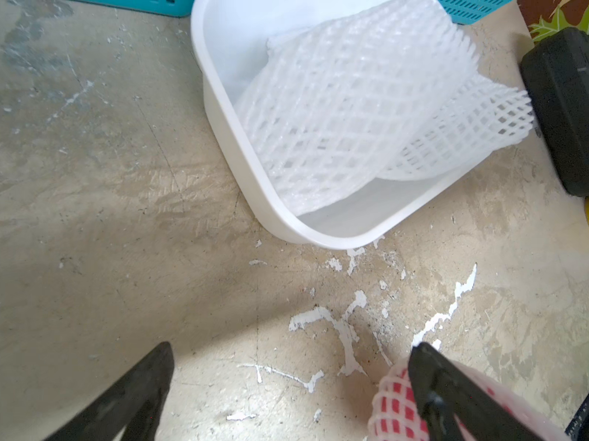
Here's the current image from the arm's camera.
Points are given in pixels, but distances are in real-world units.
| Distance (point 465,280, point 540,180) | 26 cm |
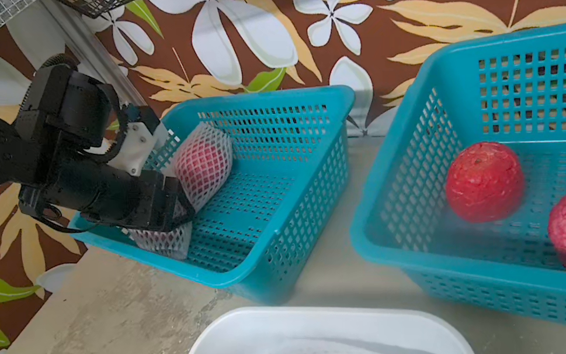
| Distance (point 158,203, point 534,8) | 44 cm |
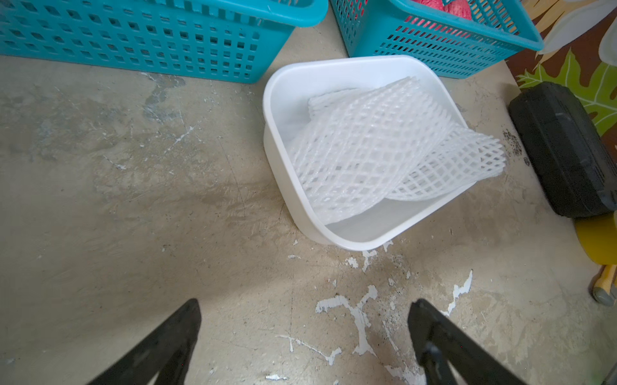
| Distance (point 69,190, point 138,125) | 7 cm |
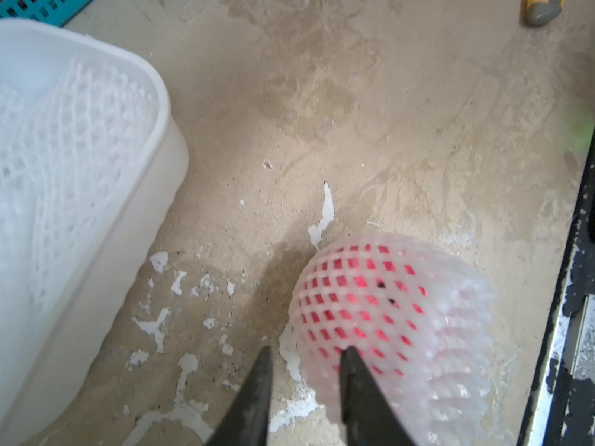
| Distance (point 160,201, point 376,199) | 17 cm |
